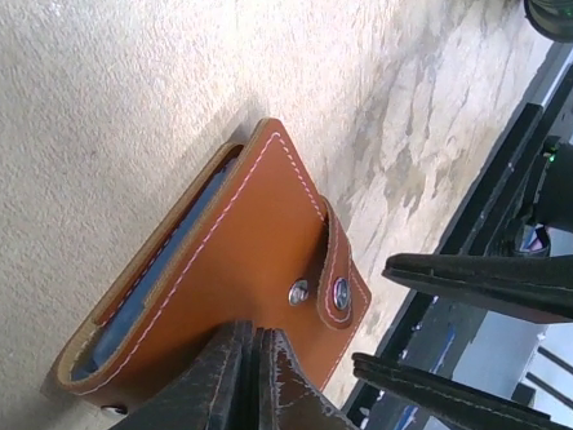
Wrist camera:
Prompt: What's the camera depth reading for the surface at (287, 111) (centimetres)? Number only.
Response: 16.2

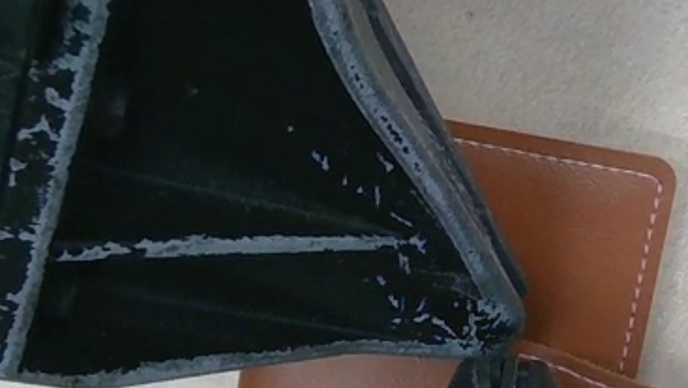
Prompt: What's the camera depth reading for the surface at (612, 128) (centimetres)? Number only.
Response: 15.6

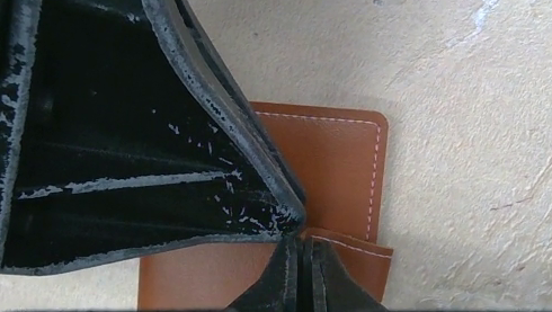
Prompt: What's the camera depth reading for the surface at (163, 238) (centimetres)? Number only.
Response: 12.8

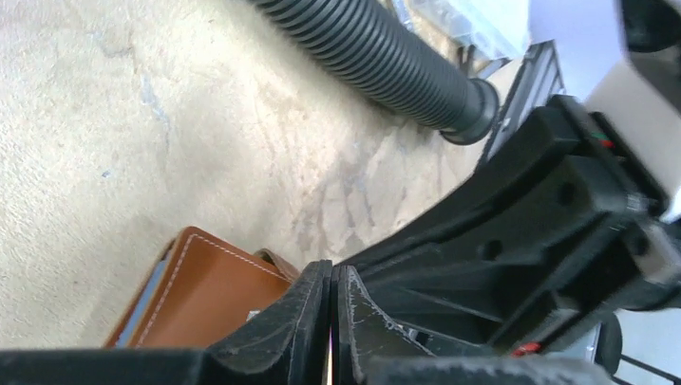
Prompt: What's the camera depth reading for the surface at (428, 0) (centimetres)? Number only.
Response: 30.3

